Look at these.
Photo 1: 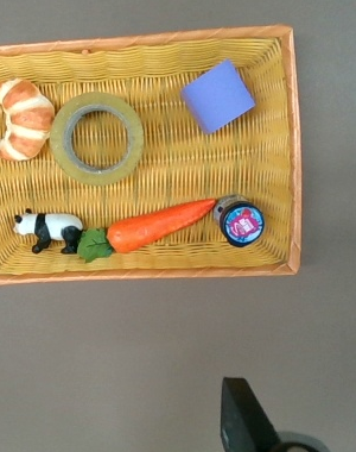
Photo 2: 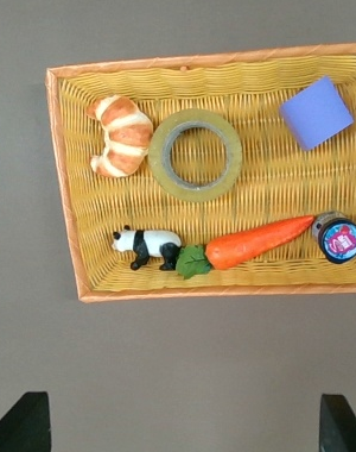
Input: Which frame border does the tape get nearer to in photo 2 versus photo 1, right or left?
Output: right
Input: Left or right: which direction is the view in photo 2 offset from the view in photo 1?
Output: left
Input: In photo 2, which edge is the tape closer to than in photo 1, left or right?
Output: right
